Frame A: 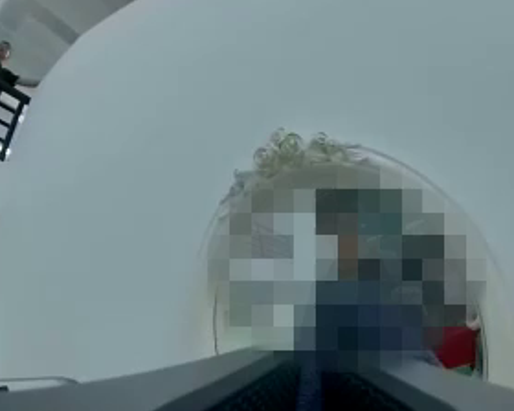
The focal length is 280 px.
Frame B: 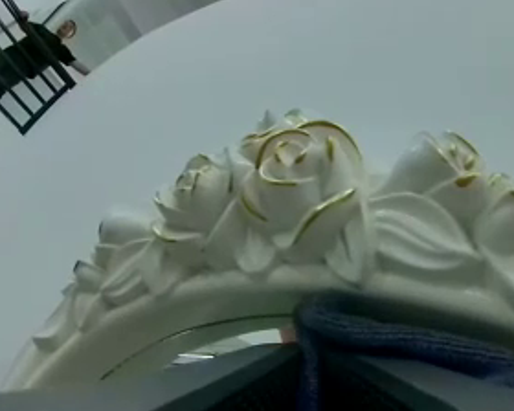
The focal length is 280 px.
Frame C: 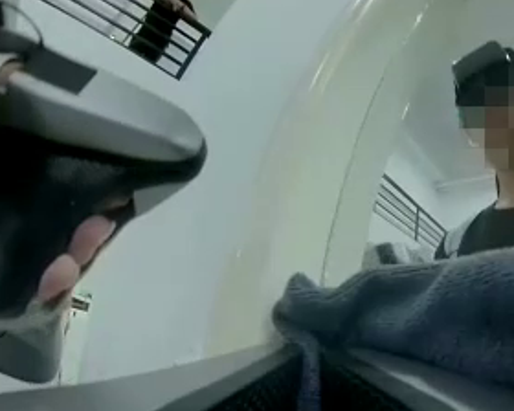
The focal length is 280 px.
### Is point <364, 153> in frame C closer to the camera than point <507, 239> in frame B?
no

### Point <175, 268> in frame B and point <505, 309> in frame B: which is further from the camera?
point <175, 268> in frame B

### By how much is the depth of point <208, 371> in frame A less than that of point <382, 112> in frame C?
7 cm

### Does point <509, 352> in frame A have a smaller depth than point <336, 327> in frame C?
no

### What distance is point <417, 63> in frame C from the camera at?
roughly 16 cm

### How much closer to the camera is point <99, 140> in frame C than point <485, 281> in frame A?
18 cm

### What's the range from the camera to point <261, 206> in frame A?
roughly 55 cm

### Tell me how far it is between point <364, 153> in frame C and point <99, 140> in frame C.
roughly 14 cm

